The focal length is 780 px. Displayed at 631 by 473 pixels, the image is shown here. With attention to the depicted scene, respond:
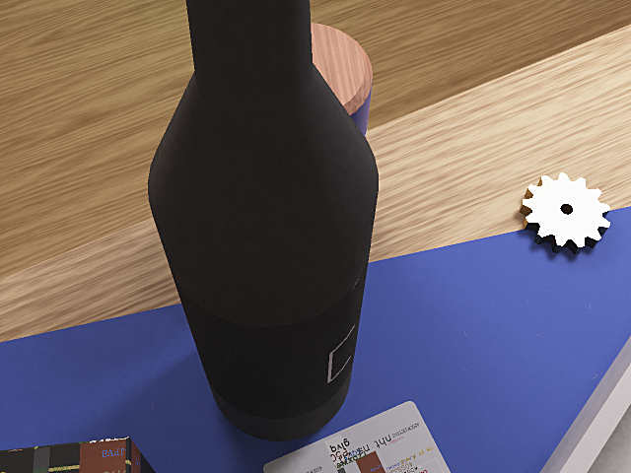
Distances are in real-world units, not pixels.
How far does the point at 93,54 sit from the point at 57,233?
37.9 cm

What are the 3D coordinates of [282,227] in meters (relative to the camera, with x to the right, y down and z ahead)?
(-0.010, -0.003, 0.226)

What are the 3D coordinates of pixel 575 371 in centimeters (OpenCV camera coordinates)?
(14.0, 7.3, 42.0)

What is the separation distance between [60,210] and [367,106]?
1.004 meters

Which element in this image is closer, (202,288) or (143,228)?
(202,288)

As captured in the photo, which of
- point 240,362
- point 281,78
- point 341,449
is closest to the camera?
point 281,78

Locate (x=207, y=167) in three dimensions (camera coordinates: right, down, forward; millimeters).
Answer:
(-30, -19, 217)

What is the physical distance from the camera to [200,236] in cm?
23.3

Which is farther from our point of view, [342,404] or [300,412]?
[342,404]

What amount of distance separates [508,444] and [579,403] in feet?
0.150

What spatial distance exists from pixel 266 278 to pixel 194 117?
0.054m

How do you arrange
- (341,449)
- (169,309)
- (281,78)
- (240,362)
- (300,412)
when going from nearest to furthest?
(281,78) → (240,362) → (300,412) → (341,449) → (169,309)

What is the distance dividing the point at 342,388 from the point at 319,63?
157 mm

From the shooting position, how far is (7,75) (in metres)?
1.411

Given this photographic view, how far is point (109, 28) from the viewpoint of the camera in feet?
4.824

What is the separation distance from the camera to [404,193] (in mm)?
475

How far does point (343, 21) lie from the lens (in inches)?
58.45

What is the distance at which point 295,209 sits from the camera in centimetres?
22.4

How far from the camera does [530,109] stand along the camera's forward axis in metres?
0.508

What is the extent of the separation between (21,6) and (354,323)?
1.398 m

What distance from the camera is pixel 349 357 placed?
350mm

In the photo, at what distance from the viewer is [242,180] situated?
21.6 centimetres
